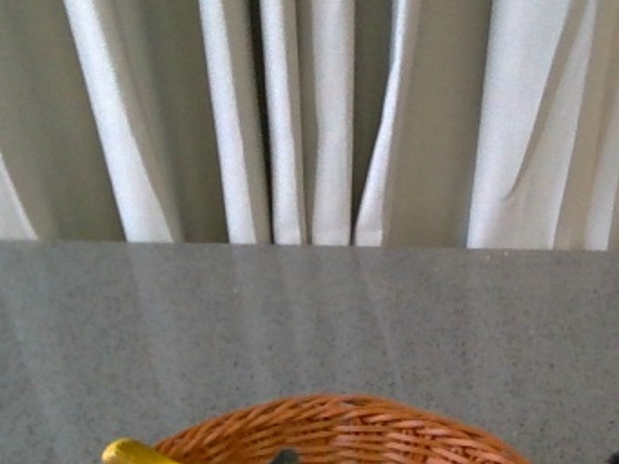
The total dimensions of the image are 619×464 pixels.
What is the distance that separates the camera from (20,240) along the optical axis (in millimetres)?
705

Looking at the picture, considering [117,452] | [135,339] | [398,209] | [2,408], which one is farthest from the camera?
[398,209]

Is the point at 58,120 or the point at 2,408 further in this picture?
the point at 58,120

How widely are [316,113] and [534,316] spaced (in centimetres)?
23.5

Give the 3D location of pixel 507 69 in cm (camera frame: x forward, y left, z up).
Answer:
(53.4, -14.6, 12.0)

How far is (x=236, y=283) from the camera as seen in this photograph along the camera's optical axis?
1.998 ft

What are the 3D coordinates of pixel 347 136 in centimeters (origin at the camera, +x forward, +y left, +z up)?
(59.5, -3.2, 7.6)

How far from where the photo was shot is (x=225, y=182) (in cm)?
64.6

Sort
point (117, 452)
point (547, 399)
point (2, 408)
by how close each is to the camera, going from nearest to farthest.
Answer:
point (117, 452), point (547, 399), point (2, 408)

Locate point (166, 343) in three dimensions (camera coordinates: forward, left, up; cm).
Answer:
(53.9, 10.4, -8.3)

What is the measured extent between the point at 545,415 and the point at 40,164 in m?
0.496

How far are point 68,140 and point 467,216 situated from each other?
364 millimetres

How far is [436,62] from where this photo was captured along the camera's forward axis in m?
0.564

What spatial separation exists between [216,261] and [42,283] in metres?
0.144

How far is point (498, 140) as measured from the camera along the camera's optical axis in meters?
0.564

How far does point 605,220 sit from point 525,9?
7.78 inches

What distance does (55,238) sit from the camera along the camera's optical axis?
71.2 centimetres

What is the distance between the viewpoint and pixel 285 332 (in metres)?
0.539

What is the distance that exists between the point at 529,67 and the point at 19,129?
43.2 cm

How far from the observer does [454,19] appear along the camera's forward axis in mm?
548

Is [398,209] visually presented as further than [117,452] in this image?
Yes

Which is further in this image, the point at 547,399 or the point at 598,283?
the point at 598,283

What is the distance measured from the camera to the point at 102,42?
58.8 cm
